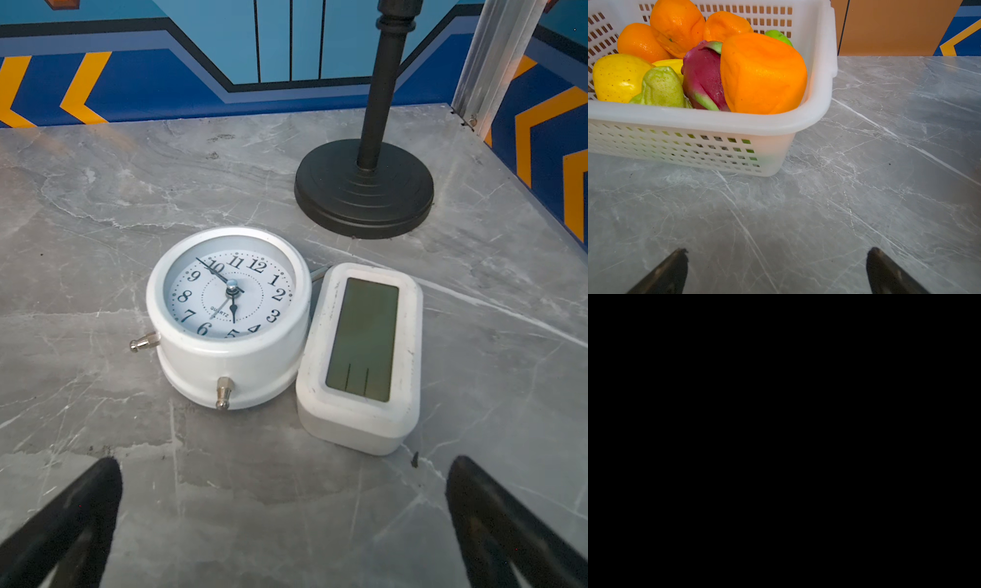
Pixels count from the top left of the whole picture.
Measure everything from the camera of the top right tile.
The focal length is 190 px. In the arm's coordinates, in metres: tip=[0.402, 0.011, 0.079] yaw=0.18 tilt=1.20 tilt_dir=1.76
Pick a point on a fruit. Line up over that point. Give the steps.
Fruit: pixel (762, 73)
Going straight down, the gripper lands at: (777, 285)
Offset right in the picture: about -0.009 m
Offset up in the picture: about 0.098 m
Picture right, in the arm's axes = (cos(yaw), sin(yaw)) = (cos(0.18), sin(0.18)) = (0.984, 0.179)
Picture up, in the arm's axes = (-sin(yaw), cos(yaw)) = (-0.179, 0.984)
Move = offset right * picture right + offset up * picture up = -0.009 * (0.984, 0.179) + 0.098 * (-0.179, 0.984) = (-0.026, 0.095) m
New position = tip + move = (0.402, 0.011) + (-0.026, 0.095) = (0.376, 0.106) m
Length of the move = sqrt((-0.026)^2 + 0.095^2) = 0.098 m
Already lined up (within 0.02 m)? 0.098 >= 0.02, so no
